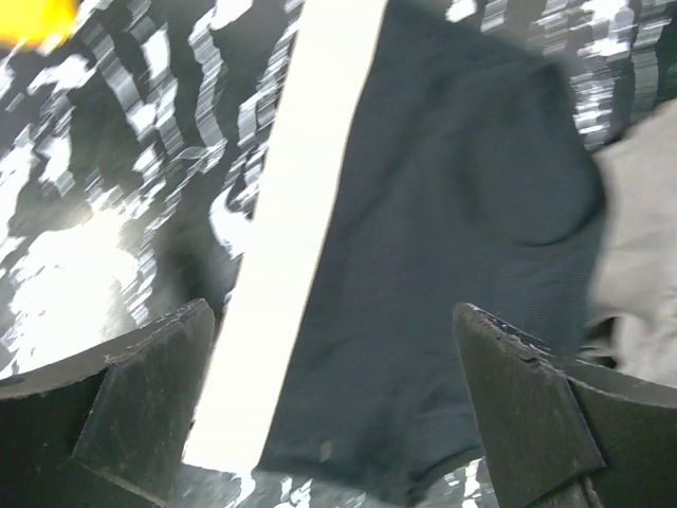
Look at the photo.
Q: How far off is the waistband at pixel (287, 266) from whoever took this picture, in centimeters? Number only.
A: 22.1
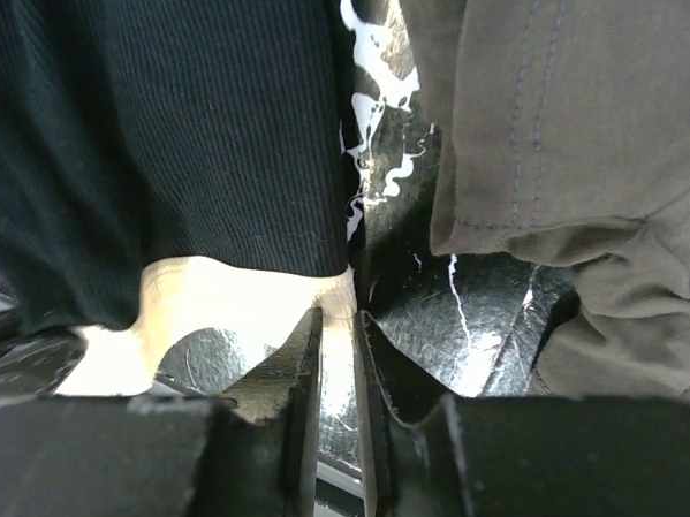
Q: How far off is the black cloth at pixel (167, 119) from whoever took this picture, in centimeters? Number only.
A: 12.2
